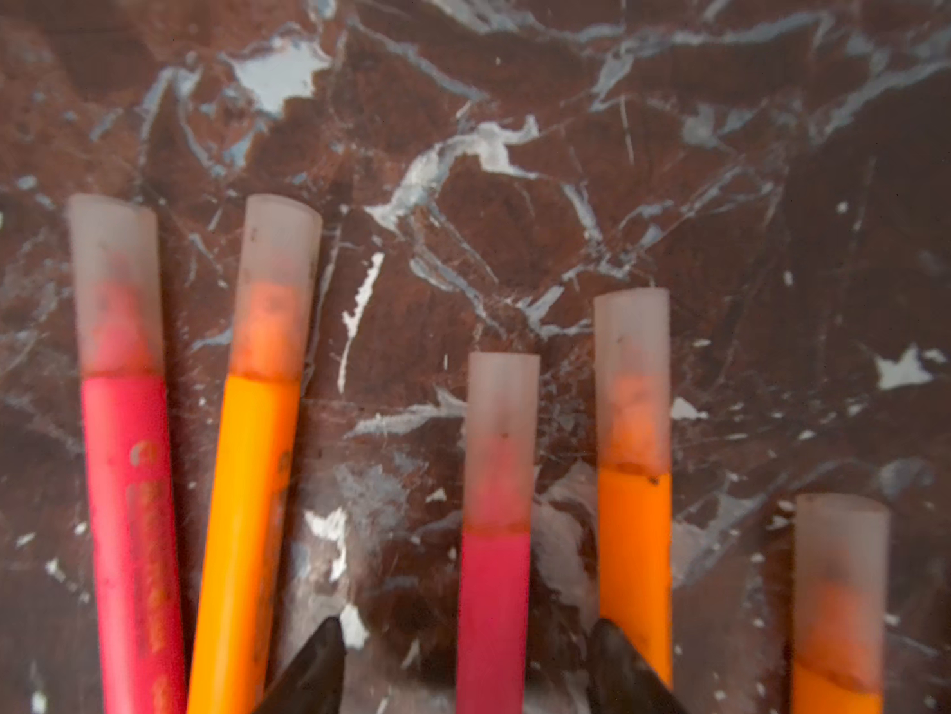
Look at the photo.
<question>How far do the arm's fingertips sit from the orange pen at (248, 503)? In cm, please.</question>
<answer>5.2 cm</answer>
<question>Homework: in the wrist camera image, how far above or below the gripper axis is the red-pink pen at (491, 635)? In cm, please.</question>
<answer>0.7 cm up</answer>
<question>what's the side-to-side gap from the fingers to the red-pink pen at (491, 635)
In cm, please.</question>
<answer>0.7 cm right</answer>
<question>What's the range from the camera to the red-pink pen at (491, 635)? In cm, please.</question>
<answer>8.7 cm</answer>
